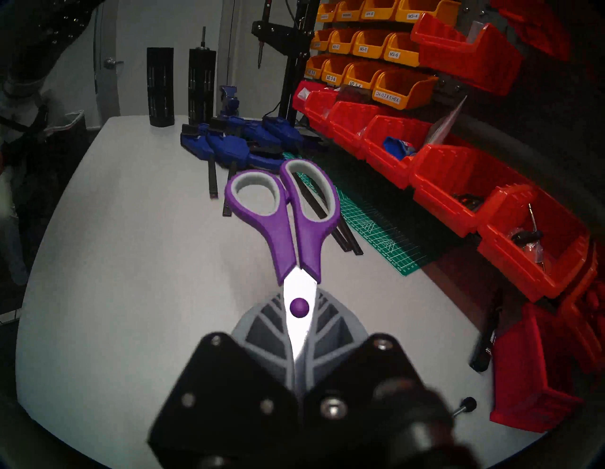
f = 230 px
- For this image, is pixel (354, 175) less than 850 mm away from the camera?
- yes
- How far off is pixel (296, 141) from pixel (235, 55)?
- 1885 mm
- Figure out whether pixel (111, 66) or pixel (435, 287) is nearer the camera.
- pixel (435, 287)
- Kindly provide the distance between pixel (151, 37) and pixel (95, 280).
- 2175 mm
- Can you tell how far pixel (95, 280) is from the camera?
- 206 mm
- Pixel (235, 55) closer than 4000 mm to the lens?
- yes
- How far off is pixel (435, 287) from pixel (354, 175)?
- 319 mm
